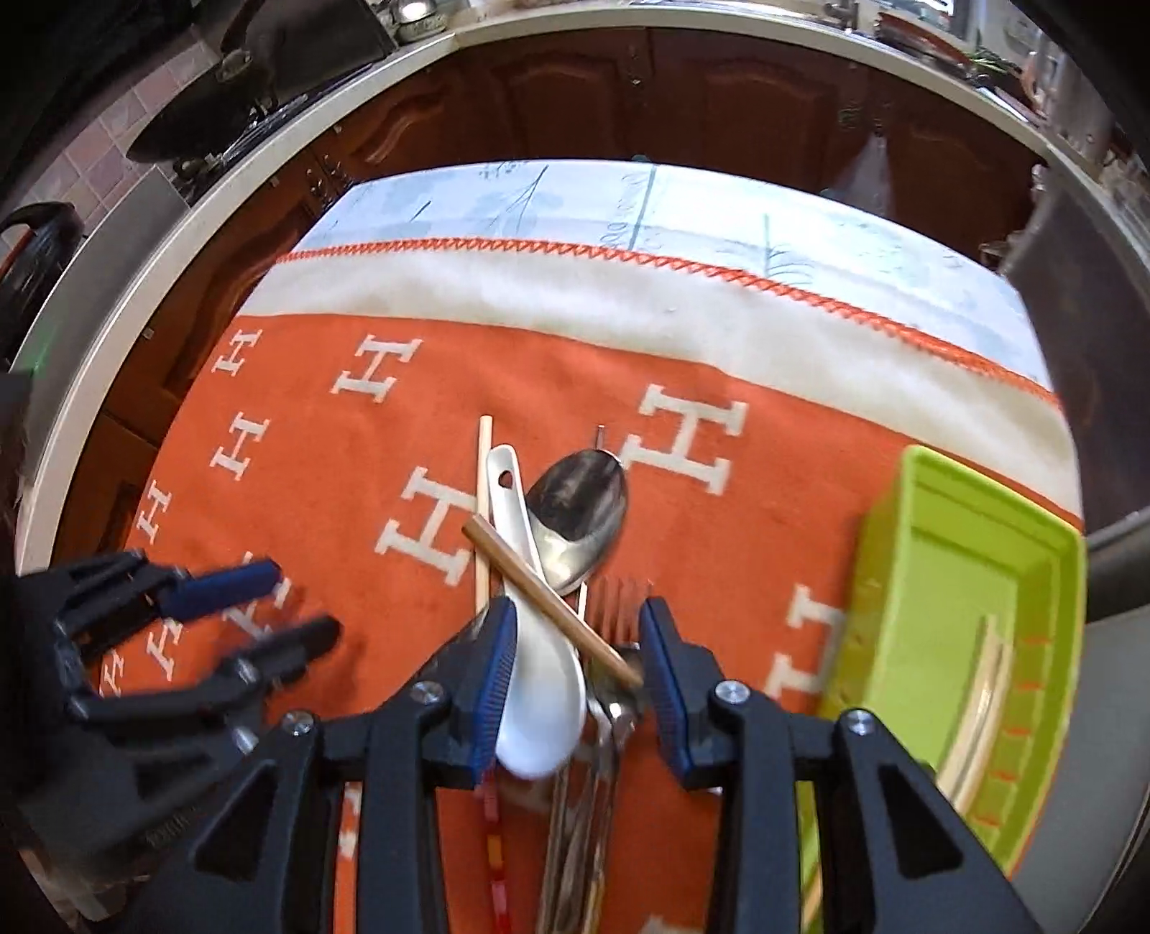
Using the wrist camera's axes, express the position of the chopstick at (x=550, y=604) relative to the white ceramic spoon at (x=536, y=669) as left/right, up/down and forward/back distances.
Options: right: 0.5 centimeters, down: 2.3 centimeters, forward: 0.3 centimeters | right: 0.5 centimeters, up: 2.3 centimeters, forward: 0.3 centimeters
right: 0.5 centimeters, up: 2.3 centimeters, forward: 0.3 centimeters
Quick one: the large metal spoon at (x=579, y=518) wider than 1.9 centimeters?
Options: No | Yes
Yes
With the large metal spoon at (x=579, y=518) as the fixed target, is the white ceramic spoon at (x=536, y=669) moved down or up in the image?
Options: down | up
up
